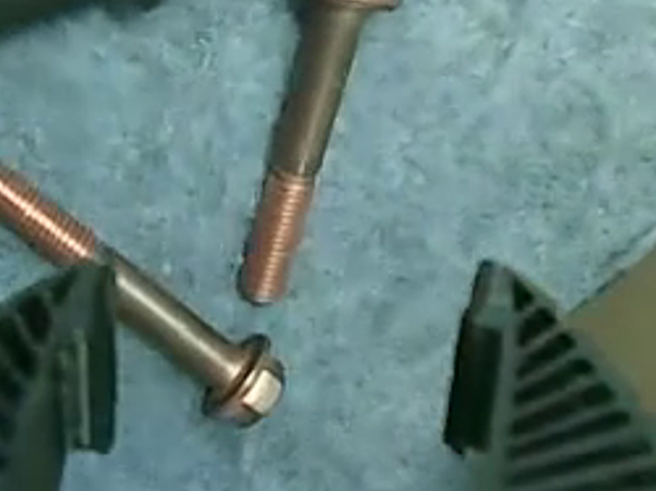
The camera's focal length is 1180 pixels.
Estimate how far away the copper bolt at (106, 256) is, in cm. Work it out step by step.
Real size ≈ 7.3 cm
Edge pixels: (5, 164), (271, 406)
Size in pixels = √((271 - 5)² + (406 - 164)²) = 360 px
Depth = focal length · real size / size in pixels = 1180 · 7.3 / 360 = 23.9 cm
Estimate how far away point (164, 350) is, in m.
0.241
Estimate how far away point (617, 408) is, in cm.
10.2
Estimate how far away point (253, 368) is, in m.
0.239
